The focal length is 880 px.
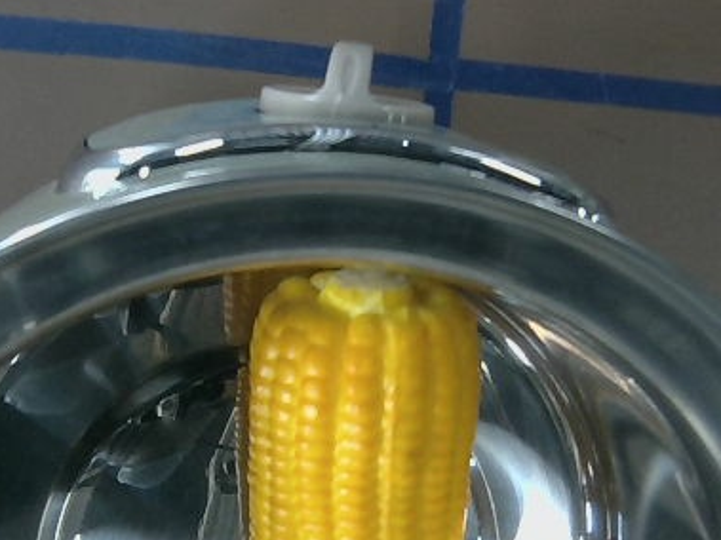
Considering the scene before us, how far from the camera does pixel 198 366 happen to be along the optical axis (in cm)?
24.2

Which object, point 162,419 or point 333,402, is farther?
point 162,419

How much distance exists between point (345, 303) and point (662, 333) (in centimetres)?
6.3

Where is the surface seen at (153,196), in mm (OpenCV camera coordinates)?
(-35, -12, 148)

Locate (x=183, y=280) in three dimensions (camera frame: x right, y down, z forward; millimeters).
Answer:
(-32, 2, 156)

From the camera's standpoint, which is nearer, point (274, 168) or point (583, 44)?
point (274, 168)

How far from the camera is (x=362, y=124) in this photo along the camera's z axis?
0.166 m

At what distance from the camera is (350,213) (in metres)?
0.158

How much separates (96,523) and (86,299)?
12.3 centimetres

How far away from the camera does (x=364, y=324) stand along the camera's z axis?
18.6cm

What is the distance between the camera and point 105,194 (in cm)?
15.0

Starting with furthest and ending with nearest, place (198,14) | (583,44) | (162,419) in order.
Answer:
(583,44), (198,14), (162,419)

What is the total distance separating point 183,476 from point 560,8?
18.8 centimetres

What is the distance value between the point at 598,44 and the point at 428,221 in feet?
0.528

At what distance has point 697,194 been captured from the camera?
1.010 ft

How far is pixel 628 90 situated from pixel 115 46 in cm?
16.6

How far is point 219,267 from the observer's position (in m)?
0.157

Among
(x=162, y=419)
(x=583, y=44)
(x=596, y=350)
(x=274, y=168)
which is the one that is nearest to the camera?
(x=274, y=168)

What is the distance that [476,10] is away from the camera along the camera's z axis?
0.284 metres

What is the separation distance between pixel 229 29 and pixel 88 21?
0.042m

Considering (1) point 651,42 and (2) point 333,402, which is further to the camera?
(1) point 651,42

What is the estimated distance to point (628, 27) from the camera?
29.4 centimetres

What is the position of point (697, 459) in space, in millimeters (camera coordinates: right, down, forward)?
(73, 41, 196)
